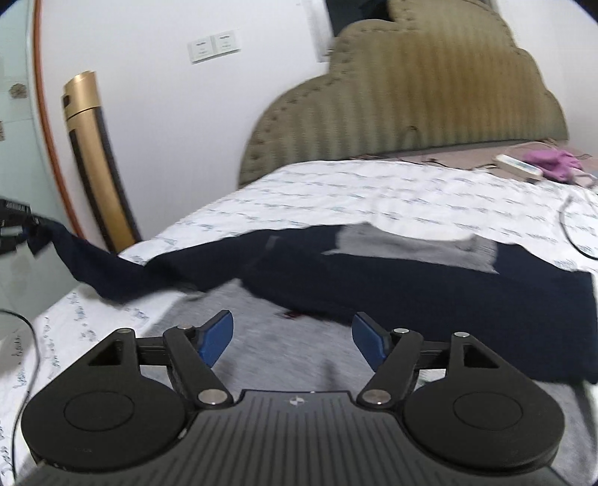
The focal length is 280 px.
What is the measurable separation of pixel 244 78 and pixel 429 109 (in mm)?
724

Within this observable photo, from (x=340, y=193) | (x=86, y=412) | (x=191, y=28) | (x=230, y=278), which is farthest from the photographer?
(x=191, y=28)

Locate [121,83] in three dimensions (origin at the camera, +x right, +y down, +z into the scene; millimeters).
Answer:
(-635, -608, 733)

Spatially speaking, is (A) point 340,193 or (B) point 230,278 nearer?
(B) point 230,278

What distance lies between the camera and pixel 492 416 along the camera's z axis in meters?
0.042

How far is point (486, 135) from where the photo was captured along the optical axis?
1013 mm

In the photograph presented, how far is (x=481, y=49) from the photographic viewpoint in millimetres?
814

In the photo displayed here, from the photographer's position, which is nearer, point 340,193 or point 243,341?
point 243,341

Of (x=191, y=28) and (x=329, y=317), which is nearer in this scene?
(x=329, y=317)

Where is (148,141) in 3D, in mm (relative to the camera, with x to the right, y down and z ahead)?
(-531, -394, 857)

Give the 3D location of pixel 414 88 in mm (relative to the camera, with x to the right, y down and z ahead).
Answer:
(465, -628, 881)

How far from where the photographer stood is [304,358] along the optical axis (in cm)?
21.7

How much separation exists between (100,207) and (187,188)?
34.8cm

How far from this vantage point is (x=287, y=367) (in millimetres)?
212

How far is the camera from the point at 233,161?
951 millimetres

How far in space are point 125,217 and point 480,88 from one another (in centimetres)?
153.2

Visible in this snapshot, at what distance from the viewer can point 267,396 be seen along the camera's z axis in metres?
0.057

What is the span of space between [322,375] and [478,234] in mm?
290

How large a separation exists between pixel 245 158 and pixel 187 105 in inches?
11.61

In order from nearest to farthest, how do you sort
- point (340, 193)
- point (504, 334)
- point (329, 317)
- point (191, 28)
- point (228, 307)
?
point (504, 334)
point (329, 317)
point (228, 307)
point (340, 193)
point (191, 28)

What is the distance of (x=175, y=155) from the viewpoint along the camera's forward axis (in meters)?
0.904

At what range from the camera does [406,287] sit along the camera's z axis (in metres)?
0.255

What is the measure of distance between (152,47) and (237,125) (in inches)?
18.37
